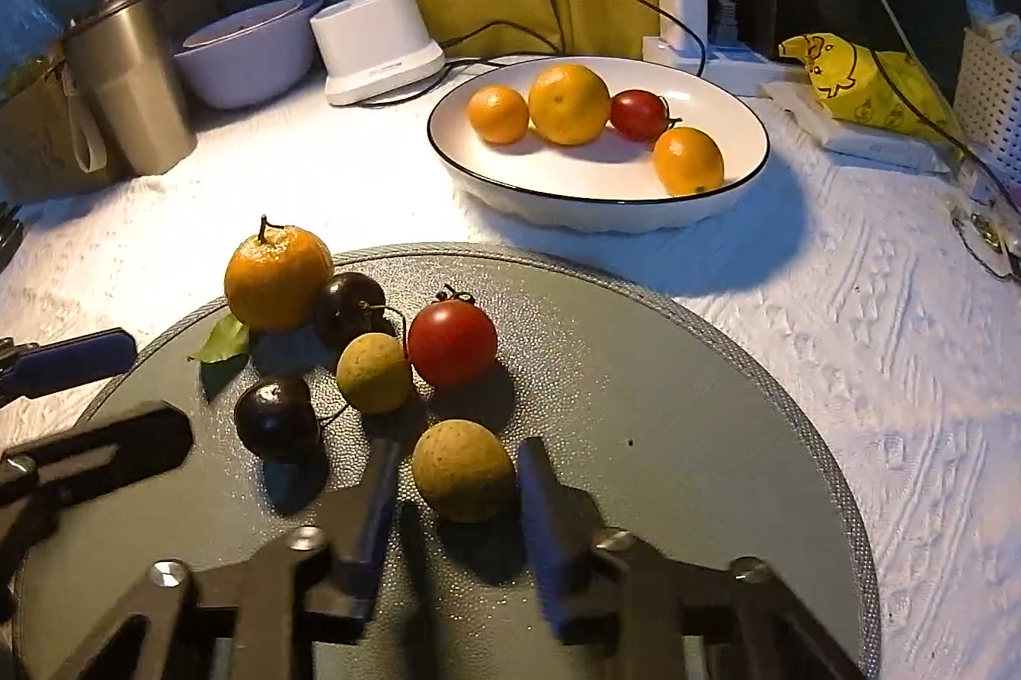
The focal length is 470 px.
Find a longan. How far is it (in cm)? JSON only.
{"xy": [463, 471], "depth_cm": 10.9}
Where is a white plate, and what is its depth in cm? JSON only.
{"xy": [753, 165], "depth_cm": 17.0}
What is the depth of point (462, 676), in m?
0.094
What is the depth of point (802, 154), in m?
0.216
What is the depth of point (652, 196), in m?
0.198
